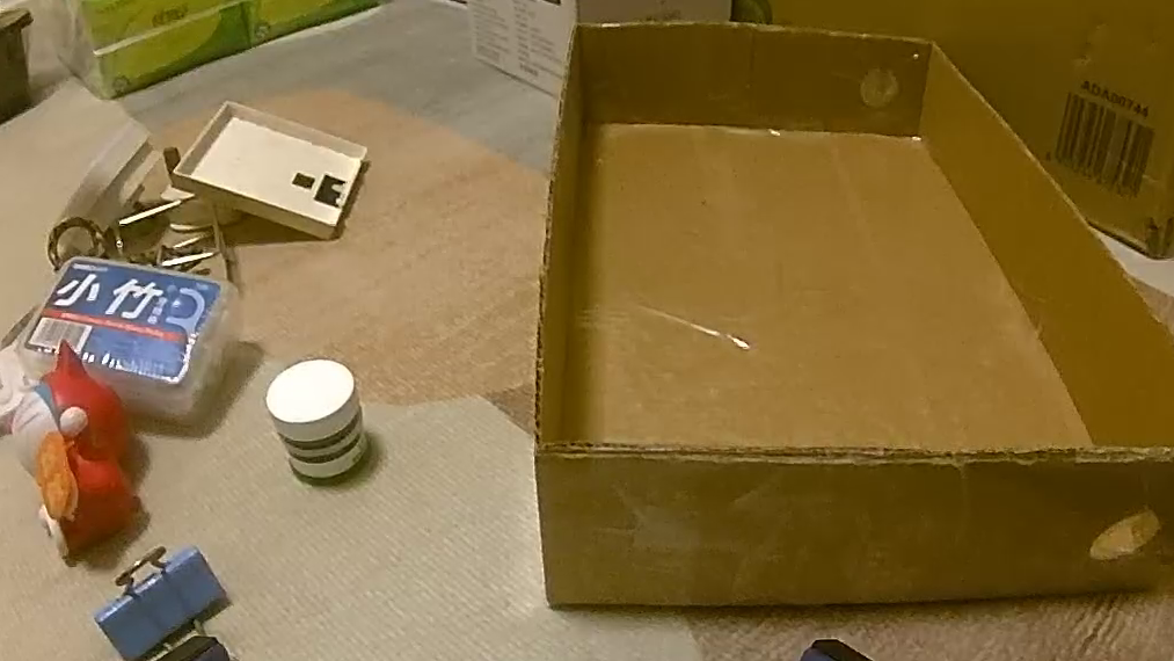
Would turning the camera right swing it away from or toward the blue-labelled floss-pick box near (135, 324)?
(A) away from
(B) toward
(A)
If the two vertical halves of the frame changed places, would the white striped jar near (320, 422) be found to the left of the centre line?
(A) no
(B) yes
(A)
